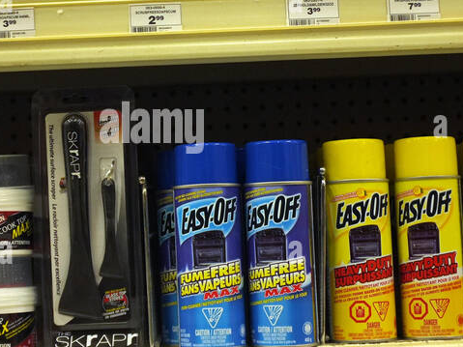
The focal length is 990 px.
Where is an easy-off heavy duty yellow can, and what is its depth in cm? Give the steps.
Location: (429, 239)
Edges: (424, 138), (435, 336)
Span in the image = √((435 − 424)² + (336 − 138)²) = 198 px
Actual span ≈ 20.7 cm
Depth = focal length × actual span / span in the image = 990 × 20.7 / 198 = 103.5 cm
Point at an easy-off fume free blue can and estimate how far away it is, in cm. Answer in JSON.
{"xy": [209, 247], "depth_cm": 100.7}
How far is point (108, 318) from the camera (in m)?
1.03
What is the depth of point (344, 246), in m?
1.03
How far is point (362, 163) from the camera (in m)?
1.03
